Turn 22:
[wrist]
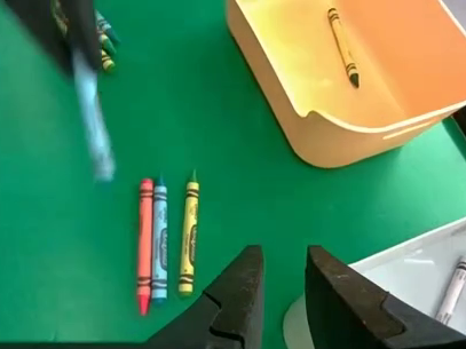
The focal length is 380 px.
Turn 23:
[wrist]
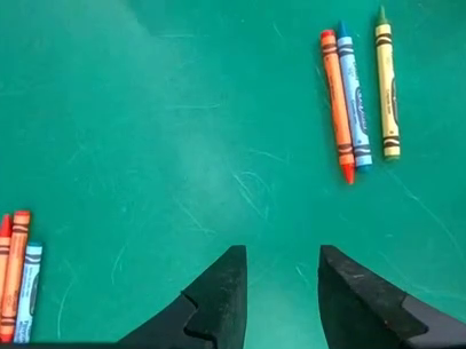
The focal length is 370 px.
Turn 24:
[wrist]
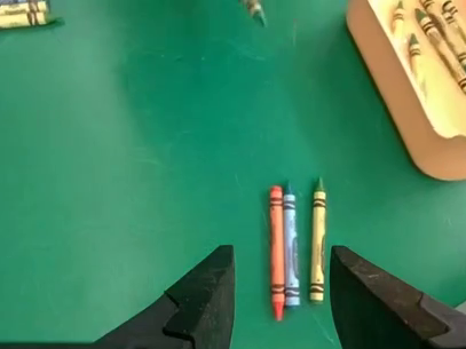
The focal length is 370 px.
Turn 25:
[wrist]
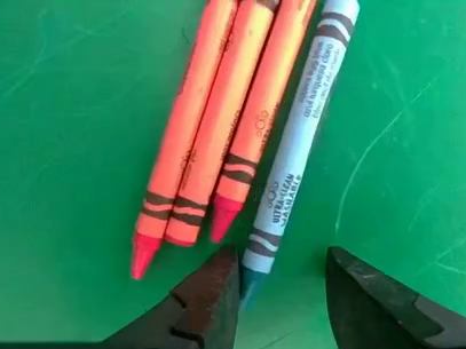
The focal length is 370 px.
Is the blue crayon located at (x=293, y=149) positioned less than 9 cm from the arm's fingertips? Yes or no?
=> Yes.
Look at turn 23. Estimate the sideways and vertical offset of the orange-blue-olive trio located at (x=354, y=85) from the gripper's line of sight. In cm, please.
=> Right by 4.8 cm, up by 4.4 cm.
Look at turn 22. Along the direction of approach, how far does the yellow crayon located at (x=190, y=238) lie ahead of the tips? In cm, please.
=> 13.3 cm.
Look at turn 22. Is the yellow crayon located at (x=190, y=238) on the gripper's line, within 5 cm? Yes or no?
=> No.
